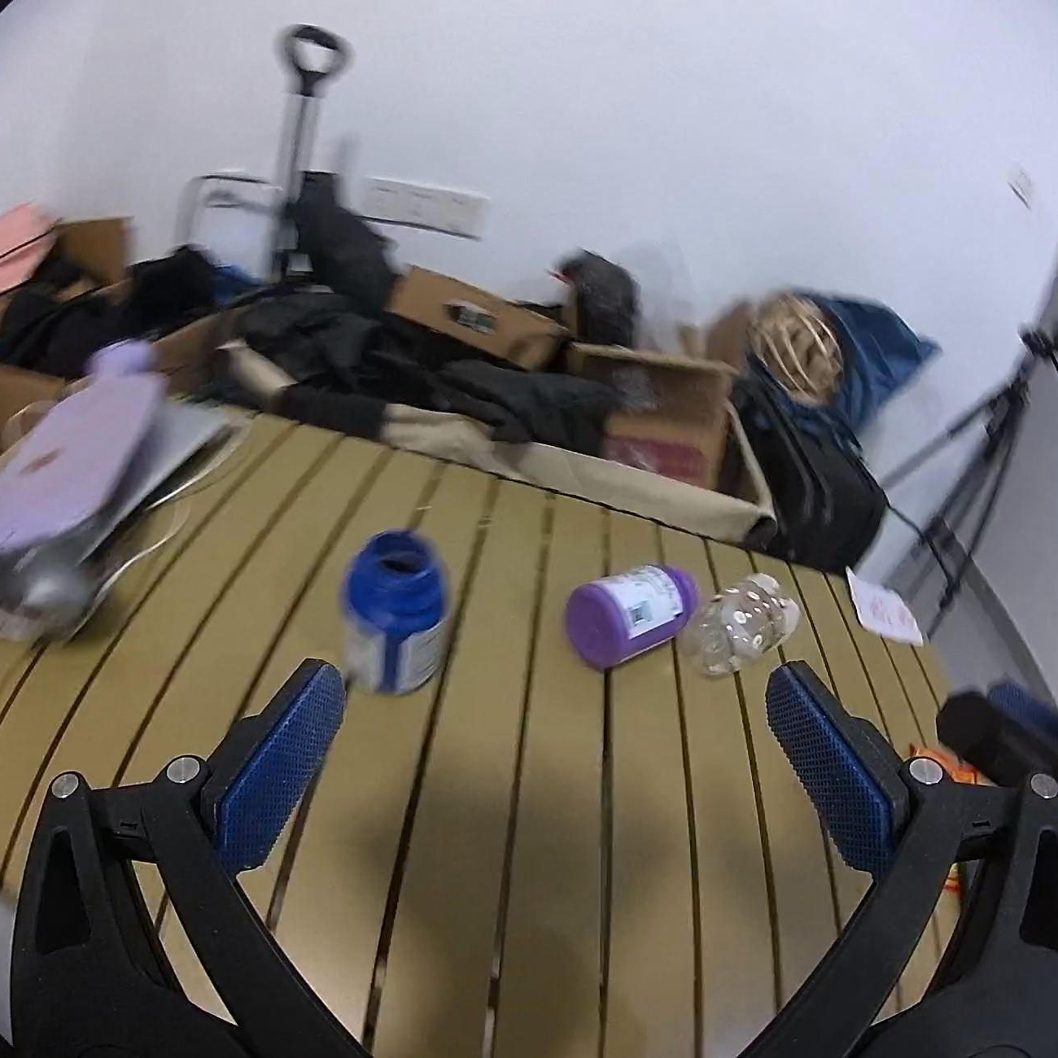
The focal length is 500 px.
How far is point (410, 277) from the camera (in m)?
0.563
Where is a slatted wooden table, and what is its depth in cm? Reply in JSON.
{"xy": [525, 855], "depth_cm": 23.4}
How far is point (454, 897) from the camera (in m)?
0.203
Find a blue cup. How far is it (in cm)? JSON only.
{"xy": [396, 623], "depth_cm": 25.1}
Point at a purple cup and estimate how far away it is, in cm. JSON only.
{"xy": [628, 607], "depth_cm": 32.9}
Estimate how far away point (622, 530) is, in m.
0.500
